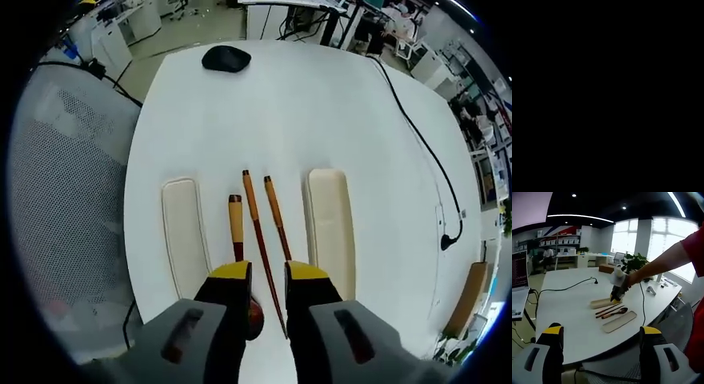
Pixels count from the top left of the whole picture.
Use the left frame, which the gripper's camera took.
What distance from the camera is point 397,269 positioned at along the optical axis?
0.187m

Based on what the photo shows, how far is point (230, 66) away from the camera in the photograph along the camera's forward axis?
0.820 feet

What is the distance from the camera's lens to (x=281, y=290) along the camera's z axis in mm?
179

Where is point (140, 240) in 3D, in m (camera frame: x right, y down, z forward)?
(-0.172, 0.074, 0.182)

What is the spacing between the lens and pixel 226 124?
0.230 m

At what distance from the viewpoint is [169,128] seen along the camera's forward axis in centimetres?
22.5

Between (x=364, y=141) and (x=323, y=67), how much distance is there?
191 mm

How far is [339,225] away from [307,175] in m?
0.077

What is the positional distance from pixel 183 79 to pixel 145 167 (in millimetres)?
188

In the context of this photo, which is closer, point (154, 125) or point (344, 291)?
point (344, 291)

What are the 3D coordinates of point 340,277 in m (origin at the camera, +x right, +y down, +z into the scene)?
(0.097, 0.115, 0.176)

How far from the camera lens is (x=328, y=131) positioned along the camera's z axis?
237 mm

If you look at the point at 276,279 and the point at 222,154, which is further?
the point at 222,154

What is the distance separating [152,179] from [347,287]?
0.305 m

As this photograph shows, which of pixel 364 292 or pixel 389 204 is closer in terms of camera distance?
pixel 364 292

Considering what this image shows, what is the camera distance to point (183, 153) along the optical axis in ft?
0.709

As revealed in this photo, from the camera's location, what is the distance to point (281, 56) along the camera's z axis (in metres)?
0.282
